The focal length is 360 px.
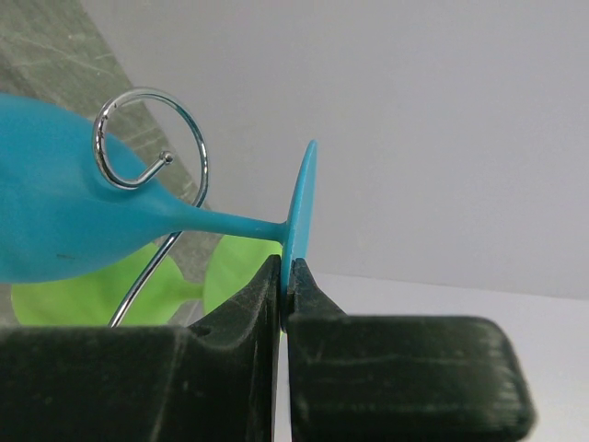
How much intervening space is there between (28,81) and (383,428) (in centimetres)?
50.3

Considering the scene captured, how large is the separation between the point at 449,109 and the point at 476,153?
6.6 centimetres

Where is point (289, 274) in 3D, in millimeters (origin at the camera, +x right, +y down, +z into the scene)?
(-4, 19, 125)

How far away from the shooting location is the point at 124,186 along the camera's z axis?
0.425ft

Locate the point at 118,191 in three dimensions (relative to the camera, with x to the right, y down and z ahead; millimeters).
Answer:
(-67, -10, 131)

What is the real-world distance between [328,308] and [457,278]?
22.12 inches

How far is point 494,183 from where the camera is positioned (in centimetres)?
44.0

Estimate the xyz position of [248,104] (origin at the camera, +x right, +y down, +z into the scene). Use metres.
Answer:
(-0.070, -0.152, 0.482)

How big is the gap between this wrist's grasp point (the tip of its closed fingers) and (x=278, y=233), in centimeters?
1.5

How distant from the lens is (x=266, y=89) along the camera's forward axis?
0.455 meters

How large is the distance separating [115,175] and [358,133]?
367mm

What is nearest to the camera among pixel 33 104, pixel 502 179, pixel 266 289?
pixel 266 289

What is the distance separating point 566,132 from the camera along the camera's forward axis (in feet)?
1.208

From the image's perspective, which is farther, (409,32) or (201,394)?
(409,32)

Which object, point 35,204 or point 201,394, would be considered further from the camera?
point 35,204

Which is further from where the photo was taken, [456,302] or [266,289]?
[456,302]

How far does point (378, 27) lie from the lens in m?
0.356

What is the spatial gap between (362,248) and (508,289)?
239 millimetres

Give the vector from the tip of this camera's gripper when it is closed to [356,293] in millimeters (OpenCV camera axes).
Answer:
(101, 116, 494)

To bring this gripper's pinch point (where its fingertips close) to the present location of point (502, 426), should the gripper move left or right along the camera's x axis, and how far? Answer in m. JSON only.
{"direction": "right", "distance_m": 0.019}

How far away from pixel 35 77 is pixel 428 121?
44.3 centimetres

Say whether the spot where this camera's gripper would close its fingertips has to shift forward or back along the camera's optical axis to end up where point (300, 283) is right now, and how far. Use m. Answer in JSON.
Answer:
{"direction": "back", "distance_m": 0.035}

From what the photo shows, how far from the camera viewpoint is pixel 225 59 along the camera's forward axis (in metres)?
0.442

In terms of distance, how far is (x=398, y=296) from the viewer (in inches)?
24.28

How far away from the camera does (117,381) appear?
0.031 m

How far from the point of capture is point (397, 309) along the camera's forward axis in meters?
0.599

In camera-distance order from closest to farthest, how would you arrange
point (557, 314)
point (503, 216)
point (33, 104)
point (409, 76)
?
1. point (33, 104)
2. point (409, 76)
3. point (503, 216)
4. point (557, 314)
